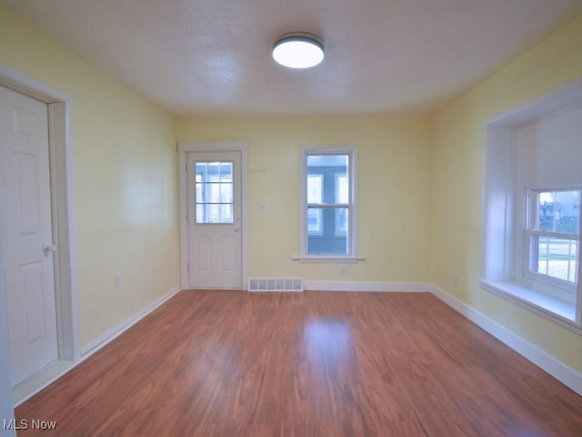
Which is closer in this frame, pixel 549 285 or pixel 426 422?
pixel 426 422

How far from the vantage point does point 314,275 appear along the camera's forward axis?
3.93m

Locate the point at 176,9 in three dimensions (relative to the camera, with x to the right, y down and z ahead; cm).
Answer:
(-71, -130, 170)

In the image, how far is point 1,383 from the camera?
0.95 meters

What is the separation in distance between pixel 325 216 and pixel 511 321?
2.34m

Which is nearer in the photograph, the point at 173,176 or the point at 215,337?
the point at 215,337

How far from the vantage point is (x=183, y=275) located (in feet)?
13.0

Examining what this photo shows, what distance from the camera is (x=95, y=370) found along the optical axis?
205cm

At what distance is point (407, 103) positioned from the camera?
3.30 meters

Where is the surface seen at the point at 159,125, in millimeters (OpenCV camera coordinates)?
(-1654, -1173, 3449)

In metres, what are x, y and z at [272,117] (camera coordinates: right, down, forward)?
(-0.26, -1.40, 3.82)

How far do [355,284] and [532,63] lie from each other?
2932mm

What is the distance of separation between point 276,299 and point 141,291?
1.59 m

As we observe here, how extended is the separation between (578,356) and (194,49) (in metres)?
3.49

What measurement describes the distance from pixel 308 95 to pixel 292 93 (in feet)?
0.61

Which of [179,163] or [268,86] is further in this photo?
[179,163]

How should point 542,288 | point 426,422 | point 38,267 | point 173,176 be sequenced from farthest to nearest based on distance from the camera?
point 173,176
point 542,288
point 38,267
point 426,422

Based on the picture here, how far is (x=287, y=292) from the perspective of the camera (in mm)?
3828

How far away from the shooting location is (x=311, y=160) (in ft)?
13.0

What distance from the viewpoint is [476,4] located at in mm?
1662

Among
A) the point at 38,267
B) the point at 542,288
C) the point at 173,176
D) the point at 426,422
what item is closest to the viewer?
the point at 426,422

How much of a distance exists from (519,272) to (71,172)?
4.04 meters

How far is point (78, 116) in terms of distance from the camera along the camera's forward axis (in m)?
2.21
